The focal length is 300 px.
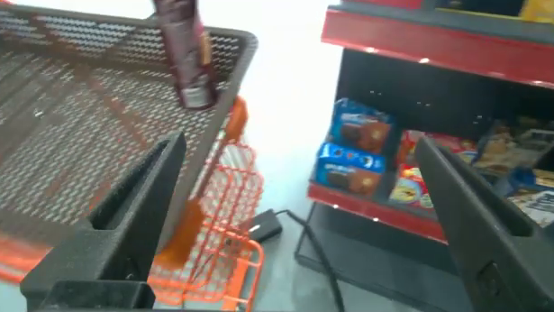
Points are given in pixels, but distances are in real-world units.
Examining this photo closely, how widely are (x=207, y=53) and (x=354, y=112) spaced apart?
416 mm

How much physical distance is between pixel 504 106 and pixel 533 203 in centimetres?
19.3

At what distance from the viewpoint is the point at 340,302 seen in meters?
0.967

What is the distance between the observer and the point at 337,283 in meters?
1.000

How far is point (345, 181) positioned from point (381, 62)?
28.3cm

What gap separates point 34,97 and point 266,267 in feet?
2.791

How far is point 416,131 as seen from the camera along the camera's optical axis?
2.316 ft

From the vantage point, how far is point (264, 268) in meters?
1.065

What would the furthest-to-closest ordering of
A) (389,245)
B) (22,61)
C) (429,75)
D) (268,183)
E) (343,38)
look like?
(268,183)
(389,245)
(429,75)
(22,61)
(343,38)

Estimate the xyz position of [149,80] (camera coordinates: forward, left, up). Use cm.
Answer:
(49.6, 21.1, 12.6)

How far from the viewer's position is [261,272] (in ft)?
3.463

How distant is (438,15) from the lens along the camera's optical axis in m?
0.362

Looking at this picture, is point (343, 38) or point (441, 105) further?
point (441, 105)

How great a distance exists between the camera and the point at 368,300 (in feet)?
3.199

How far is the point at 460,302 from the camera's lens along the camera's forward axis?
919mm

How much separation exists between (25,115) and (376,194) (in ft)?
2.204

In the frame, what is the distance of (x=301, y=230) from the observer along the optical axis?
1145 millimetres

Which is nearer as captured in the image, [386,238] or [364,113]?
[364,113]

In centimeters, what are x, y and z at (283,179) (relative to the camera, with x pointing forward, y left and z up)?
(132.4, -3.0, -10.5)

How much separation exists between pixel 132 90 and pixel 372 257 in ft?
2.958

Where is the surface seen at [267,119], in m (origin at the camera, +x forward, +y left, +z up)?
(1.497, 0.047, 0.184)

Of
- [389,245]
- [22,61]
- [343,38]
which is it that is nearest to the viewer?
[343,38]

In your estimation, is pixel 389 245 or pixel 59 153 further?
pixel 389 245
